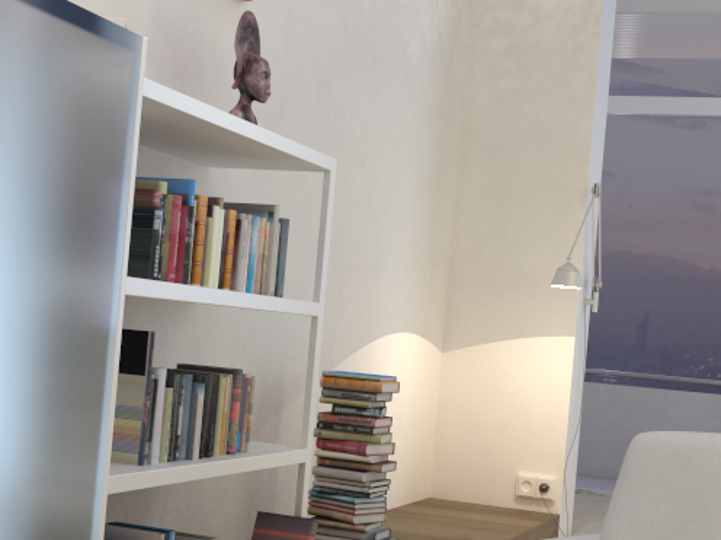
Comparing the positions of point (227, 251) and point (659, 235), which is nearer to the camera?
point (227, 251)

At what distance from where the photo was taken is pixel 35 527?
232cm

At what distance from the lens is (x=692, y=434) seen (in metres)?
2.82

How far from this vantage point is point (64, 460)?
2.40m

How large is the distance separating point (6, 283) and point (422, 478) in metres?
4.73

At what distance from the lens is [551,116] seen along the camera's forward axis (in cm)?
679

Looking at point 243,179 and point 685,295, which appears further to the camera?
point 685,295

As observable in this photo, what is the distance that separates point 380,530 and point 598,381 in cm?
947

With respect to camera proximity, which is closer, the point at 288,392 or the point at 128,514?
the point at 128,514

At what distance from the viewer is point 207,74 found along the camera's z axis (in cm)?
426

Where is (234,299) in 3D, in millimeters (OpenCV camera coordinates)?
(-342, 82, 3517)

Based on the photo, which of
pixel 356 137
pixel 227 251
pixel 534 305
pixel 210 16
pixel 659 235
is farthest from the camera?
pixel 659 235

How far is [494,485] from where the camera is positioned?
22.1 feet

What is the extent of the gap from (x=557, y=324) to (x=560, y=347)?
122 mm

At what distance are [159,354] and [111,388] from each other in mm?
1540

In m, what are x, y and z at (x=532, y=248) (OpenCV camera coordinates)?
(0.90, -0.11, 6.77)

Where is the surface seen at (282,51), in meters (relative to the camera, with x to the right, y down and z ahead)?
(-0.29, -0.80, 4.79)

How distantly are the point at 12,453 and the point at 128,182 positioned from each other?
601 millimetres

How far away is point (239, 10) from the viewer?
14.6 feet

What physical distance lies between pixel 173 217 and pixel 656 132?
37.9 feet

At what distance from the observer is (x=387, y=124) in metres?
5.88

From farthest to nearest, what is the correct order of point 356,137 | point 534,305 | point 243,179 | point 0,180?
point 534,305 > point 356,137 > point 243,179 > point 0,180

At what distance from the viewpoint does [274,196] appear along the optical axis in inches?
189
